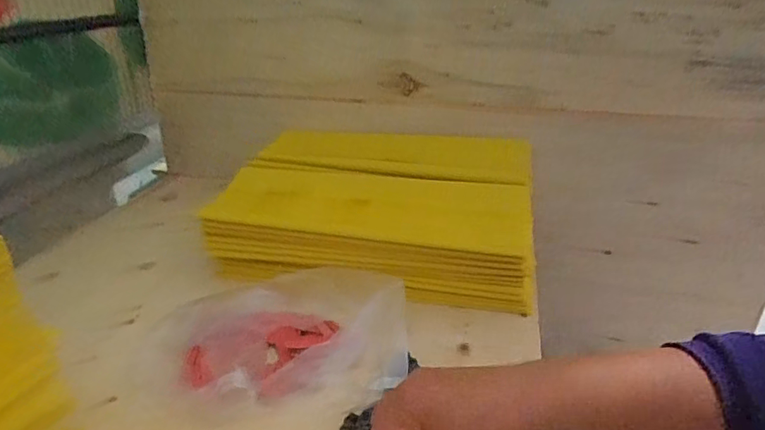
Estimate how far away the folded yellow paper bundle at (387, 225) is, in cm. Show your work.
Edges: (199, 214), (532, 231)
True size ≈ 42.4 cm
Apparent size = √((532 - 199)² + (231 - 214)²) = 333 px
Focal length ≈ 500 px
Depth = focal length × true size / apparent size = 500 × 42.4 / 333 = 63.7 cm
